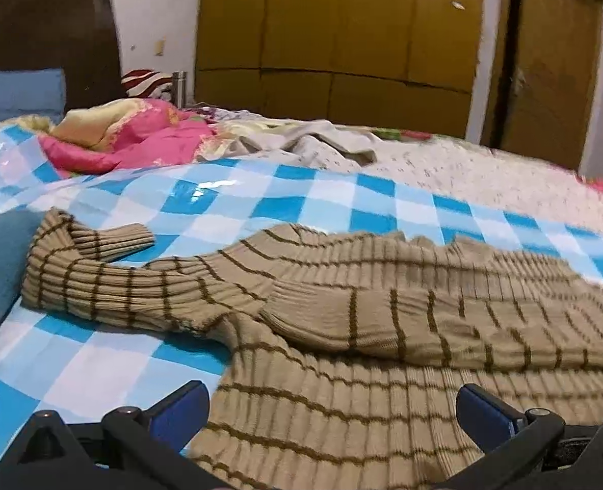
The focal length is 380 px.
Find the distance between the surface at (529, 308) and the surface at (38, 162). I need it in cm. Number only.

71.2

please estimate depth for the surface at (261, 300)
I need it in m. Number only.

0.252

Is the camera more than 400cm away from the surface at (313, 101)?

no

